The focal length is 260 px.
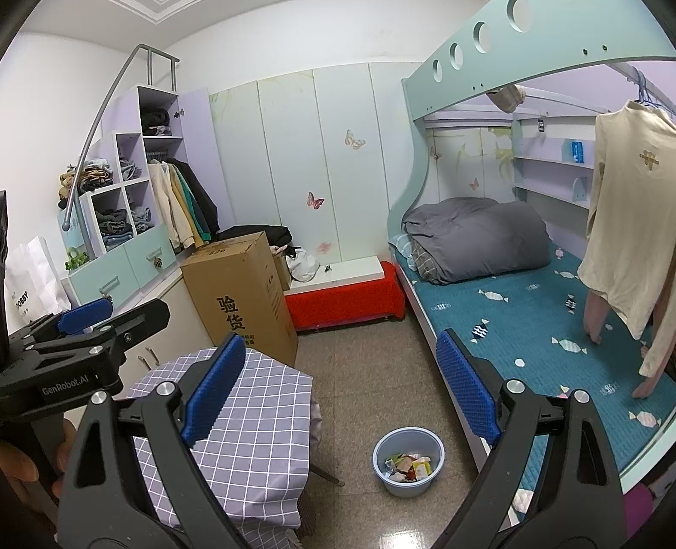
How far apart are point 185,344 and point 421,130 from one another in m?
2.00

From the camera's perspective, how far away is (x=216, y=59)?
133.1 cm

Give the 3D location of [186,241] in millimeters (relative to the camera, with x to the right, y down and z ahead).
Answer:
(-899, -185, 1375)

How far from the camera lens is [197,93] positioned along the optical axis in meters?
1.38

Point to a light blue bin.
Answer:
(404, 489)

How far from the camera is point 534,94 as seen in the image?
649 millimetres

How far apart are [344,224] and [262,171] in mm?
713

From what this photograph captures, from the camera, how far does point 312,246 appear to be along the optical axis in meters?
1.98

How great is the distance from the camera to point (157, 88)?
3.588ft

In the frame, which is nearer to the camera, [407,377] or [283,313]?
[407,377]

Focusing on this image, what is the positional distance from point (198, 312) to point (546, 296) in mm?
1898

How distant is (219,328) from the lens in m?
1.42

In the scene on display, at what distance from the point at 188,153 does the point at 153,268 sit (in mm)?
932

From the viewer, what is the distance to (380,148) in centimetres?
167.6

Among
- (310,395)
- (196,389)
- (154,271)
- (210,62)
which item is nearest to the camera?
(196,389)

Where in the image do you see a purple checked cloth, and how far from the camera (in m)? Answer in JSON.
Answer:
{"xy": [254, 422], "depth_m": 0.486}

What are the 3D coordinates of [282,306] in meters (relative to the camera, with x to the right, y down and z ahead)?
(-0.341, 0.198, 1.595)

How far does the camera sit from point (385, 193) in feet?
5.96

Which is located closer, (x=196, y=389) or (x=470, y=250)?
(x=196, y=389)
